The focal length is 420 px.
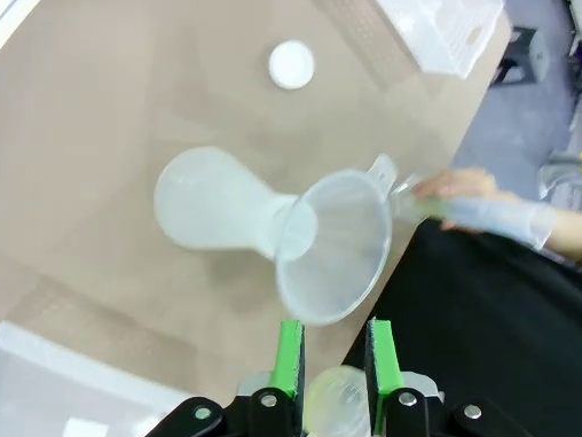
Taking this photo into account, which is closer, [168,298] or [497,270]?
[168,298]

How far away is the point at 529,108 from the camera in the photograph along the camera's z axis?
2511 mm

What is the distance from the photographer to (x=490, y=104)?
7.173ft

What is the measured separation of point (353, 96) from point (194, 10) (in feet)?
0.78

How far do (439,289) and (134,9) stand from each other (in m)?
0.53

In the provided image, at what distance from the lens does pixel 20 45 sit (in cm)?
29.1

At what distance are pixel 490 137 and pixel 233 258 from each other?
7.319 feet

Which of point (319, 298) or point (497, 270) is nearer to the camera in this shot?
point (319, 298)

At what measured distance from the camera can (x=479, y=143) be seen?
2172 mm

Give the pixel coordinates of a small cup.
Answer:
[337,404]

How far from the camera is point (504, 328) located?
1.576 ft

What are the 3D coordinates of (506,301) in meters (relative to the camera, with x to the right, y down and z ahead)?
(0.293, 0.110, 0.504)

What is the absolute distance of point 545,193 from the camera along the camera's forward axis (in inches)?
112.93

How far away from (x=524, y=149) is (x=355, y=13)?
256.1 cm

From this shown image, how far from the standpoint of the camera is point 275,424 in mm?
91

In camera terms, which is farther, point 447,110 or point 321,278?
point 447,110

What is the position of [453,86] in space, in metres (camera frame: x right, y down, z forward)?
(0.272, -0.228, 0.646)

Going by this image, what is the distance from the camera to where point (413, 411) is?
93 millimetres
